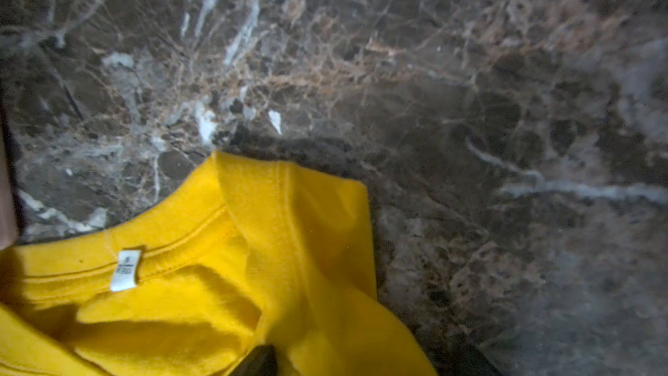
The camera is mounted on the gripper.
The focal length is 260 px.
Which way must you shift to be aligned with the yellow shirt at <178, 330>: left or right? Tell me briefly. Left, judging by the image.
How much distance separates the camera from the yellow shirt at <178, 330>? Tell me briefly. Approximately 0.113 m.
